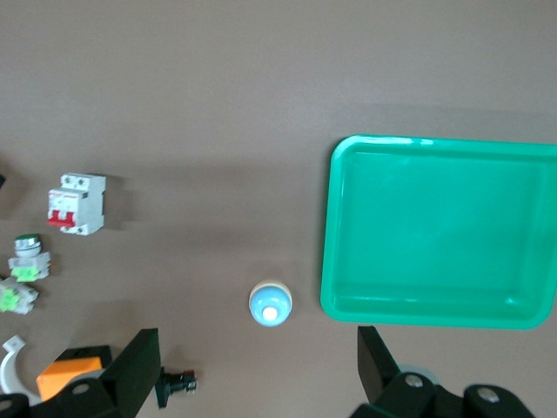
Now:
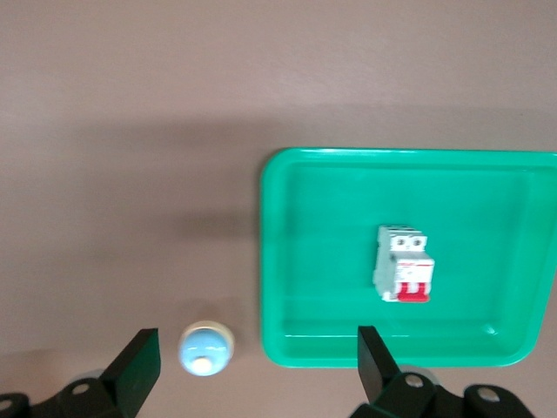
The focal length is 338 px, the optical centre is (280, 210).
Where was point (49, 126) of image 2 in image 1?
[165, 113]
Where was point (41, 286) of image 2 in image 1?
[139, 243]
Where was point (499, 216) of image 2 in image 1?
[518, 200]
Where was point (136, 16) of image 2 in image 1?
[242, 32]
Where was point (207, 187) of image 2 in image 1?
[283, 166]
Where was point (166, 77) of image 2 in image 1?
[259, 79]
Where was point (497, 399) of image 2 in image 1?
on the gripper
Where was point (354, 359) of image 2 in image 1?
[396, 317]
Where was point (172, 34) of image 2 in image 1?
[267, 47]
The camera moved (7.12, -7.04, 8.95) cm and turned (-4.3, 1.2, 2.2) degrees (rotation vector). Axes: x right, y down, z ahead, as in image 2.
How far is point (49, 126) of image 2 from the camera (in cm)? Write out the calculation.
Match in image 1: (165, 113)
Lens distortion: small
Corrected for the turn = (165, 113) rotated by (4.3, -1.2, -2.2) degrees = (150, 89)
Disparity in x = 150 - 49 = 101 px
Pixels from centre = 150 - 280 = -130 px
Depth = (focal length * move right - pixels from centre * move ahead) / disparity = (338 * 7.12 - (-130) * 8.95) / 101 = (2406.56 - (-1163.5)) / 101 = 3570.06 / 101 = 35.3 cm
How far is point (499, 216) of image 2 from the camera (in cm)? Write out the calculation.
Match in image 1: (518, 200)
Lens distortion: small
Corrected for the turn = (518, 200) rotated by (4.3, -1.2, -2.2) degrees = (508, 166)
Disparity in y = 166 - 216 = -50 px
Pixels from centre = 166 - 210 = -44 px
Depth = (focal length * move down - pixels from centre * move ahead) / disparity = (338 * (-7.04) - (-44) * 8.95) / (-50) = (-2379.52 - (-393.8)) / (-50) = -1985.72 / (-50) = 39.7 cm
